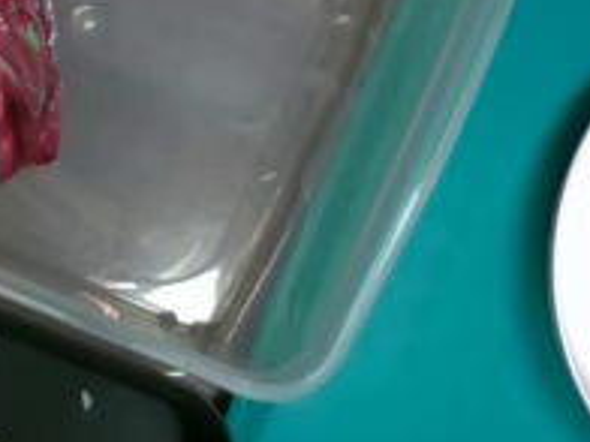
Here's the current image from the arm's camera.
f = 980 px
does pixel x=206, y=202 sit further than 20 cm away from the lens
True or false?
True
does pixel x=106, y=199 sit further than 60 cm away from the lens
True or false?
False
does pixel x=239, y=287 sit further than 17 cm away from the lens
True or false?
True
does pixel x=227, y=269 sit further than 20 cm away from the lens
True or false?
True
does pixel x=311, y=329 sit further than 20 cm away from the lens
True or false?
True
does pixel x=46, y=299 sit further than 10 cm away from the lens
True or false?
True
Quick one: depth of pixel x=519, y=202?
~36.7 cm
